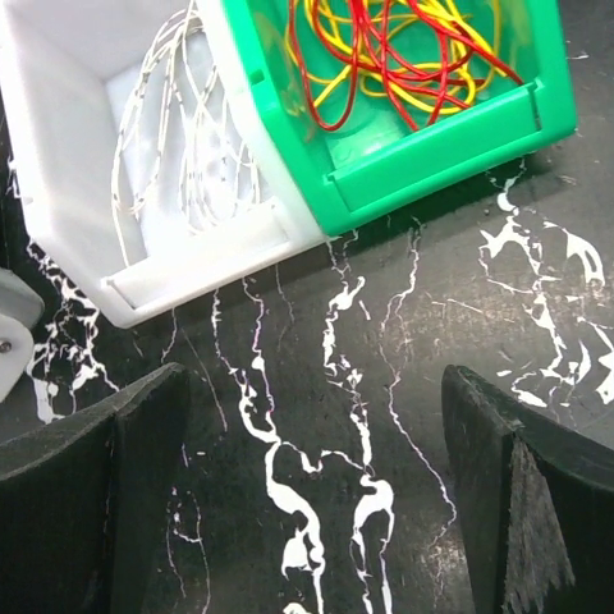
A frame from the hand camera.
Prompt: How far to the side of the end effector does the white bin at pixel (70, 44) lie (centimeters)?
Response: Left 14.3 centimeters.

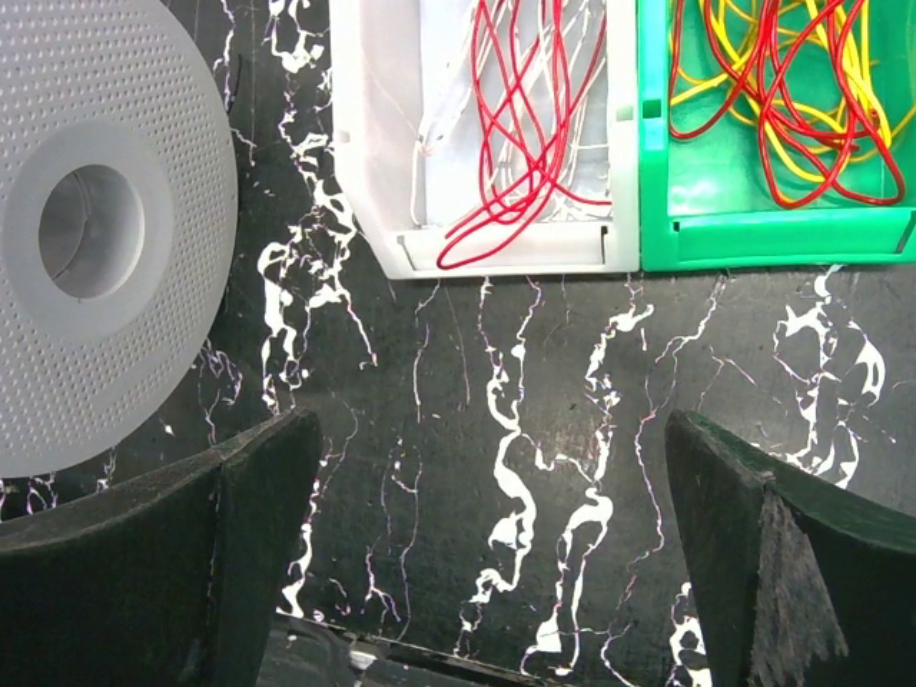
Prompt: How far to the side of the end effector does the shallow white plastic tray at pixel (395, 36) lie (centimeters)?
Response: Left 4.6 centimeters.

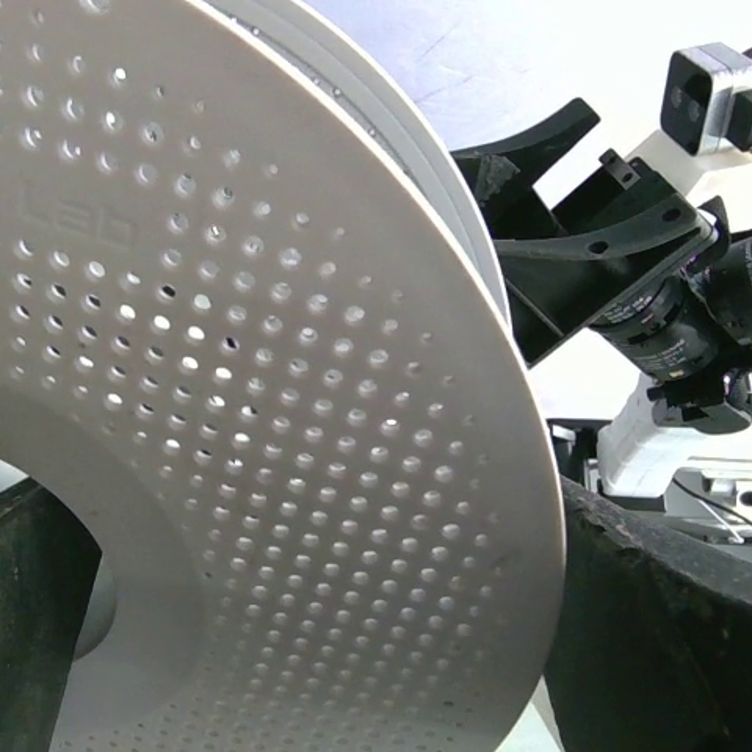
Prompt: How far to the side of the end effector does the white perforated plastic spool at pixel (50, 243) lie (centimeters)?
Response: Left 3.3 centimeters.

